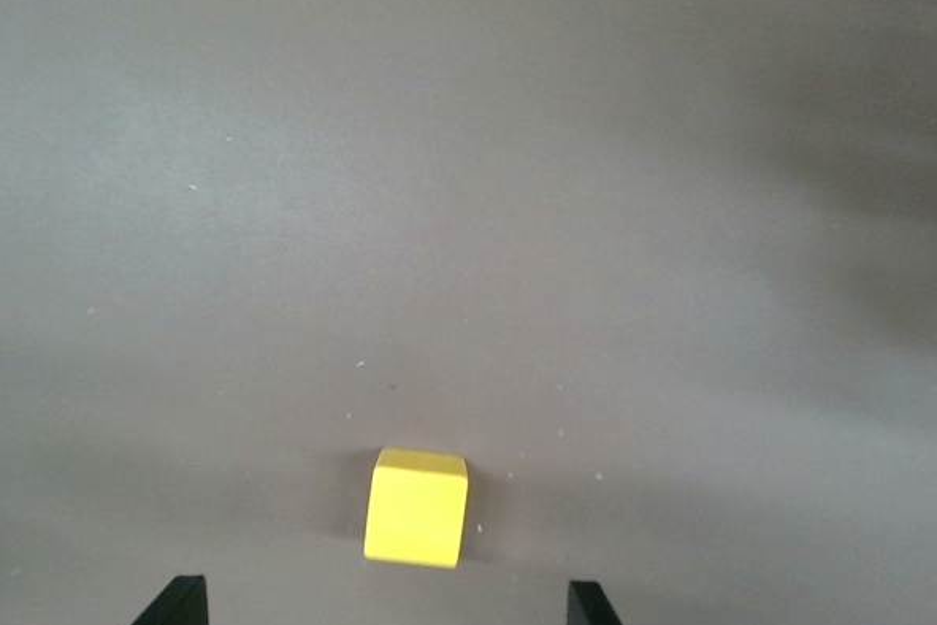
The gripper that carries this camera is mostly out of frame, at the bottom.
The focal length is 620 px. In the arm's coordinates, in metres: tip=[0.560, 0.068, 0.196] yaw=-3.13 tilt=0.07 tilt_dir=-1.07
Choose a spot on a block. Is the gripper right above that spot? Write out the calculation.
Block: at (417, 506)
Going straight down, the gripper lands at: (420, 472)
Gap right in the image ≈ -0.001 m
Gap up in the image ≈ -0.017 m
Image right, in the arm's axes = (cos(yaw), sin(yaw)) = (cos(-3.13), sin(-3.13)) = (-1.000, -0.012)
Image up, in the arm's axes = (-sin(yaw), cos(yaw)) = (0.012, -1.000)
Move = gap right × image right + gap up × image up = -0.001 × (-1.000, -0.012) + (-0.017) × (0.012, -1.000) = (0.001, 0.017) m
Target = tip + move = (0.560, 0.068) + (0.001, 0.017) = (0.561, 0.085) m
Distance to move = √(0.001² + 0.017²) = 0.017 m
Lined up (within 0.02 m)? 0.017 < 0.02, so yes
